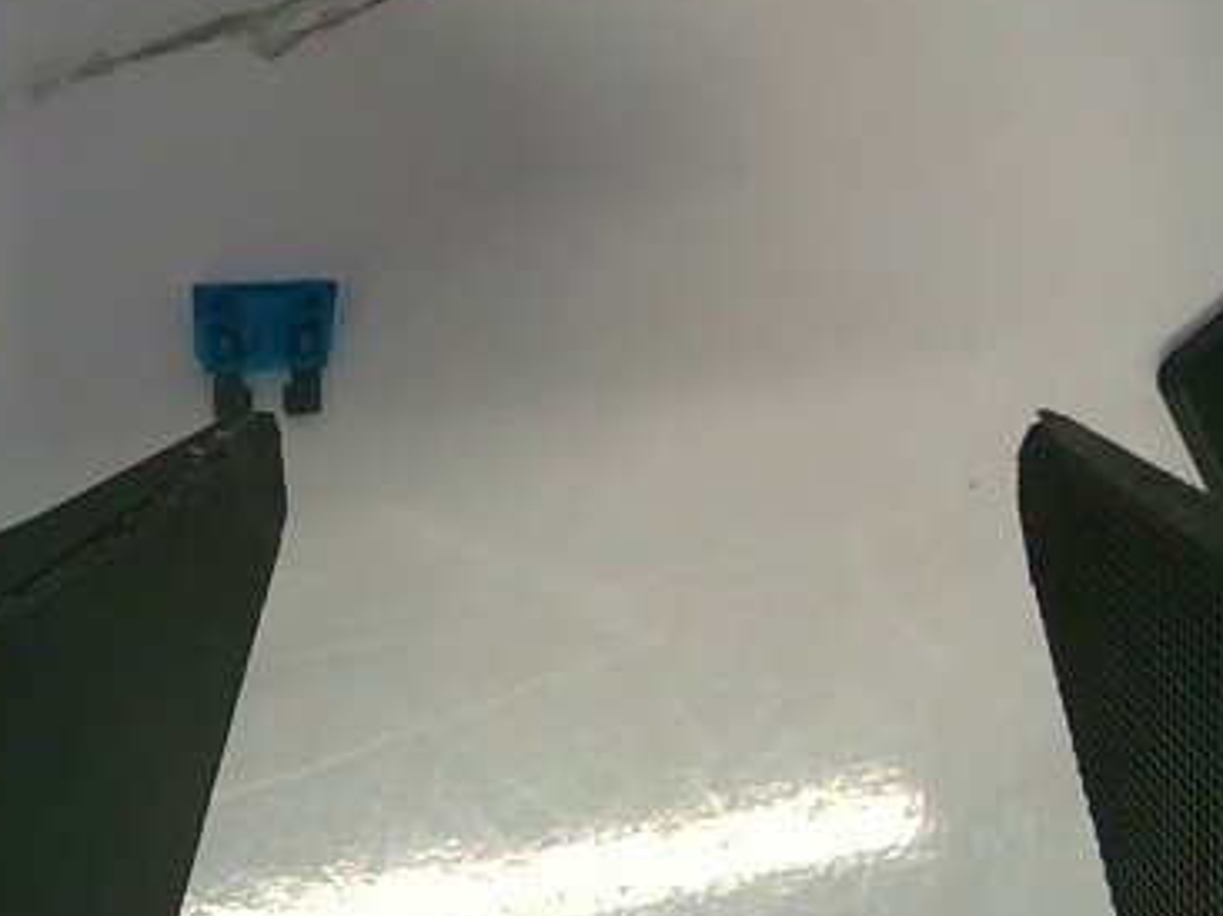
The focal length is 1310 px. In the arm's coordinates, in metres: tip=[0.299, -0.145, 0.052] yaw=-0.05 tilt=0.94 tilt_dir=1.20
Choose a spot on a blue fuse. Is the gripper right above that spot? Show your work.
Blue fuse: pixel (258, 329)
Where the gripper would land: (482, 397)
Error right in the image ≈ -0.032 m
Error up in the image ≈ 0.010 m
Image right, in the arm's axes = (cos(yaw), sin(yaw)) = (cos(-0.05), sin(-0.05)) = (0.999, -0.050)
Image up, in the arm's axes = (-sin(yaw), cos(yaw)) = (0.050, 0.999)
Move = error right · image right + error up · image up = -0.032 · (0.999, -0.050) + 0.010 · (0.050, 0.999) = (-0.031, 0.012) m
Target = tip + move = (0.299, -0.145) + (-0.031, 0.012) = (0.268, -0.133) m
Length of the move = √((-0.031)² + 0.012²) = 0.033 m
Lined up (within 0.02 m)? 0.033 ≥ 0.02, so no
